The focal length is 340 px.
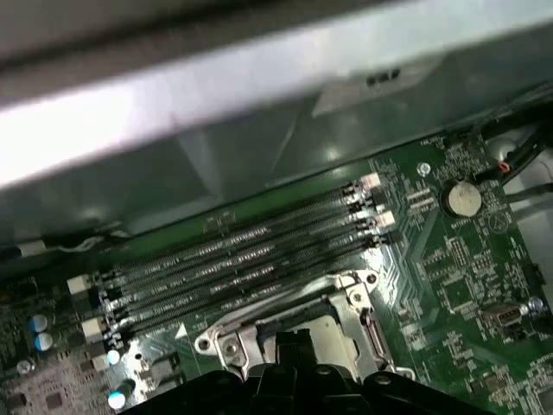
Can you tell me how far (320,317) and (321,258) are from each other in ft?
0.100

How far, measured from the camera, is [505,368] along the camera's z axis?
0.624 ft

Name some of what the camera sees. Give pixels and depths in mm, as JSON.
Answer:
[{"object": "cover", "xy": [226, 345], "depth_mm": 169}]

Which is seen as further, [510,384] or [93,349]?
[510,384]

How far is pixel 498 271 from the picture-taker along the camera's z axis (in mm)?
195

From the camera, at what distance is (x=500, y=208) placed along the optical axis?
20.0cm

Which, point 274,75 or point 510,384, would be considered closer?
point 274,75

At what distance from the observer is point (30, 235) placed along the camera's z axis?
108mm

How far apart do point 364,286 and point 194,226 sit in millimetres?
94

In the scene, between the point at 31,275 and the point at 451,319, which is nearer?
the point at 31,275

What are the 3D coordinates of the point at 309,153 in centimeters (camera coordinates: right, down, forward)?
(1.3, -2.2, 12.9)

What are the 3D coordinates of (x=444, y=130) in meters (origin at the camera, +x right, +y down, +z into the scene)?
(0.098, -0.046, 0.197)

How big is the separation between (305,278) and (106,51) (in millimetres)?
159

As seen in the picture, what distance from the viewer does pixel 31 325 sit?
6.19 inches

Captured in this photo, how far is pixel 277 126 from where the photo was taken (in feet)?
0.271

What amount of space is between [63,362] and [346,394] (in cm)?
14.2

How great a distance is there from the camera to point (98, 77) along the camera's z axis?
3.3cm

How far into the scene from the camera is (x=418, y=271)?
0.623ft
